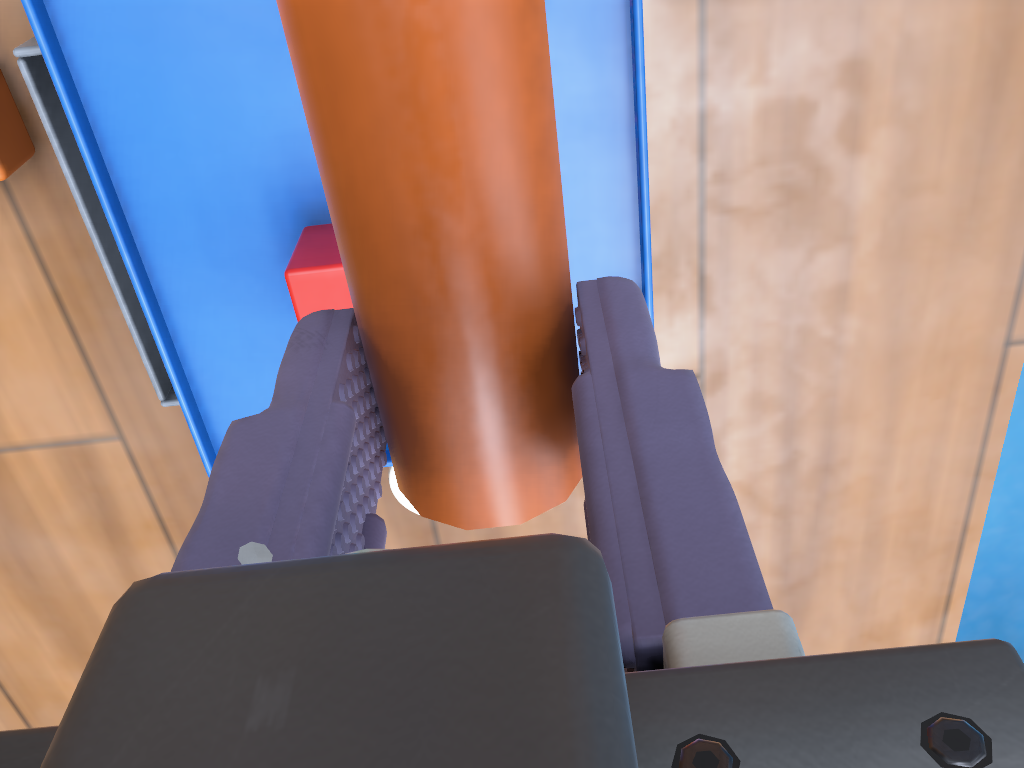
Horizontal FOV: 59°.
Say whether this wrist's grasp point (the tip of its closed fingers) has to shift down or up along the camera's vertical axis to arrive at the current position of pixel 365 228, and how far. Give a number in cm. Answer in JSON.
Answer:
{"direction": "up", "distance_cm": 1.8}

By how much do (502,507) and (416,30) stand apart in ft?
0.254

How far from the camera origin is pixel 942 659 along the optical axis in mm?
70

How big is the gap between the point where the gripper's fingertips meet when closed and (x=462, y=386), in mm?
21

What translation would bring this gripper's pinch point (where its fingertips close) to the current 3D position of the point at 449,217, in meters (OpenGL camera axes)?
(-0.002, 0.019, 0.036)

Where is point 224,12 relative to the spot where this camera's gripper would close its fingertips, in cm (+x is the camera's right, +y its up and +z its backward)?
(-8.0, 10.8, -11.4)

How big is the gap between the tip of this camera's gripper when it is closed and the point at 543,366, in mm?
20

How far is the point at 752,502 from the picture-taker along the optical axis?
1.538ft

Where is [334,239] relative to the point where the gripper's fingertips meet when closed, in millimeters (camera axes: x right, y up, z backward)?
(-52, 44, -139)

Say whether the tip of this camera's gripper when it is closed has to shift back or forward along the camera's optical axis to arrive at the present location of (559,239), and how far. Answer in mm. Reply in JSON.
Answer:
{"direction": "back", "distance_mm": 22}

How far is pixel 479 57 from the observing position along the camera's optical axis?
112 mm

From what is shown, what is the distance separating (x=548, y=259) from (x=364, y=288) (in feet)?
0.091

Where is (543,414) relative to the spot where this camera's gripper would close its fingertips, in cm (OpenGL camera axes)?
(1.1, -0.9, 1.3)

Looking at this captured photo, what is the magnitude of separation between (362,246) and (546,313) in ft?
0.096

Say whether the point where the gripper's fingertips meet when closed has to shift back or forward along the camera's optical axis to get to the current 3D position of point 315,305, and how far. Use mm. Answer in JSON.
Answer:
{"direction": "forward", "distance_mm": 129}

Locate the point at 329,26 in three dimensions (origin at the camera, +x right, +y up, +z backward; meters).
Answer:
(-0.022, 0.044, -0.111)

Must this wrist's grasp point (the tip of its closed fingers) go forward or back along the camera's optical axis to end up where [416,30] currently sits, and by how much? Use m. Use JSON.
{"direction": "back", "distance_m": 0.050}

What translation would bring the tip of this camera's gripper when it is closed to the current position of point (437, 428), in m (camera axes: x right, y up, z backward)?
(-0.006, -0.011, 0.015)

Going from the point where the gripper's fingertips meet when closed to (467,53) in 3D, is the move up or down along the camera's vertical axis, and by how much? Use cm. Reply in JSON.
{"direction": "up", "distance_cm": 3.7}

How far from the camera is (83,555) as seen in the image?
483 mm
